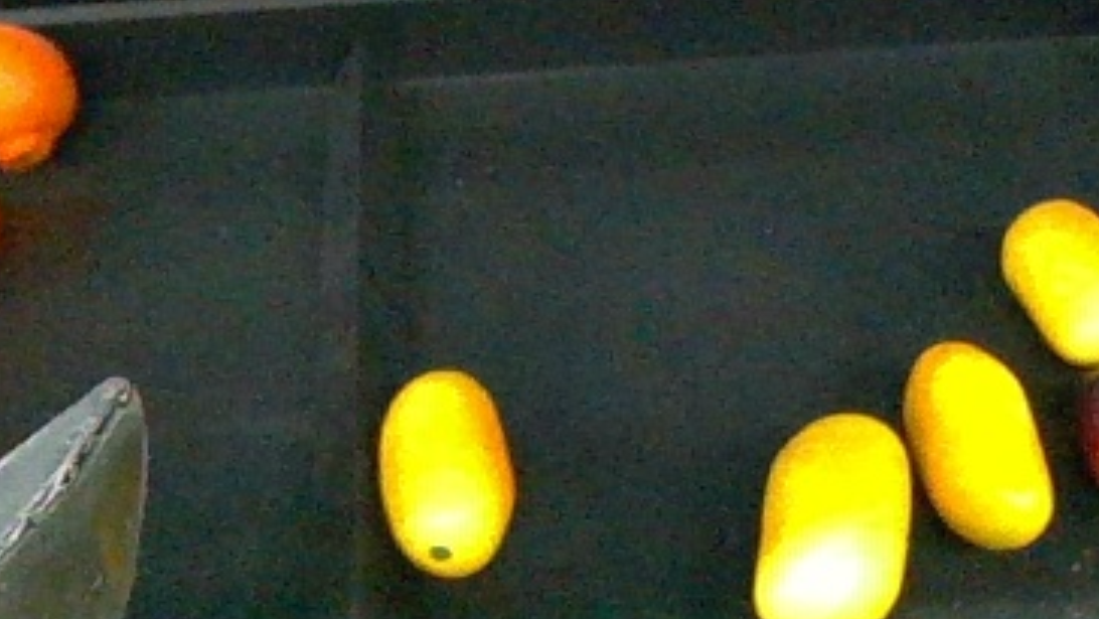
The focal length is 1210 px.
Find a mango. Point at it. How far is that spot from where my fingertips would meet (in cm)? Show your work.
Where the fingertips would meet: pixel (632, 433), depth ≈ 10.0 cm
Mango: pixel (448, 466), depth ≈ 55.6 cm
Forward = object depth − fingertip depth = 55.6 − 10.0 = 45.6 cm
Right of the fingertips ≈ -4.9 cm
Down from the fingertips ≈ 11.8 cm
Total distance = √(forward² + right² + down²) = √(45.6² + (-4.9)² + 11.8²) = 47.4 cm
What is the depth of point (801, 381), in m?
0.658
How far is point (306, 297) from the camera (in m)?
0.721
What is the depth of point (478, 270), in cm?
74.3
